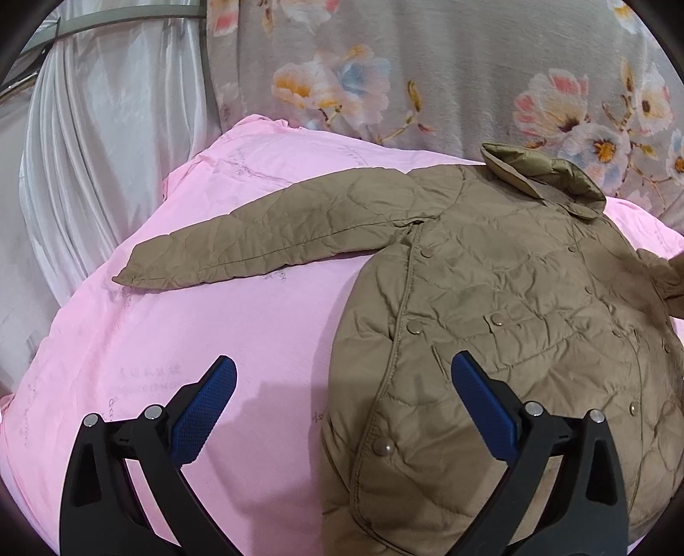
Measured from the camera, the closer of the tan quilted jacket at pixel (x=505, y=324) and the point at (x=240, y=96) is the tan quilted jacket at pixel (x=505, y=324).
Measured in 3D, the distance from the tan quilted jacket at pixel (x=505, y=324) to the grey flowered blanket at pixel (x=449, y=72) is 47 cm.
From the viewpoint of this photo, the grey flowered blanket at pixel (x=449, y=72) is 36 cm away.
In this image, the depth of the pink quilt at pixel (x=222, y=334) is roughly 22 cm.
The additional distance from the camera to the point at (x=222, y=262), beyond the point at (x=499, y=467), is 18 cm.
